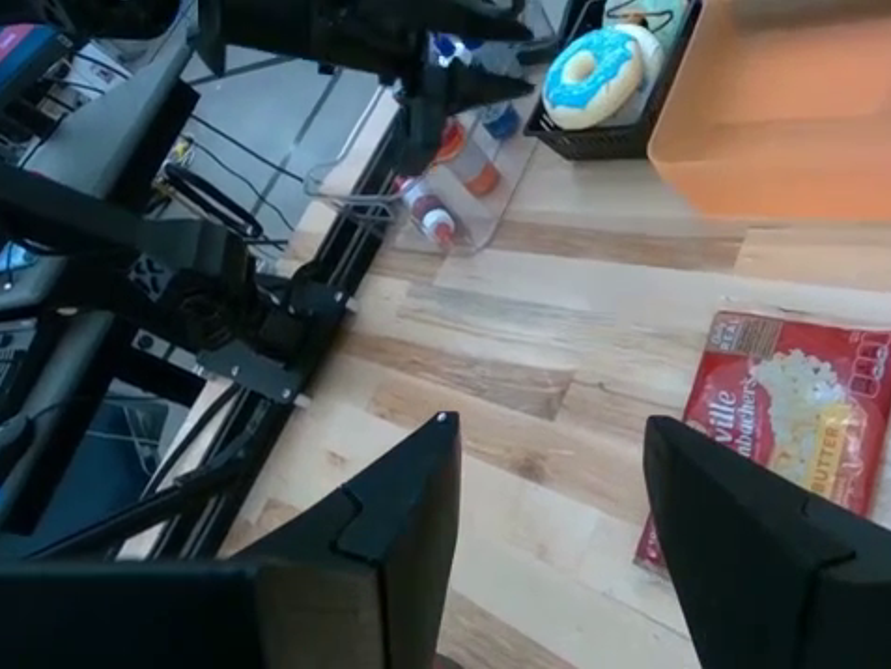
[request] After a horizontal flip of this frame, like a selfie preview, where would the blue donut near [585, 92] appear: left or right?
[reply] left
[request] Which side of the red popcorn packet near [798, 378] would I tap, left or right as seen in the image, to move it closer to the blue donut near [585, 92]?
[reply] right
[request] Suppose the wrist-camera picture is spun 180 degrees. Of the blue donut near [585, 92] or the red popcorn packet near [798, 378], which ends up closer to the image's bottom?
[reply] the blue donut
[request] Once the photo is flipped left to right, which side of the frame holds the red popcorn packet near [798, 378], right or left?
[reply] left
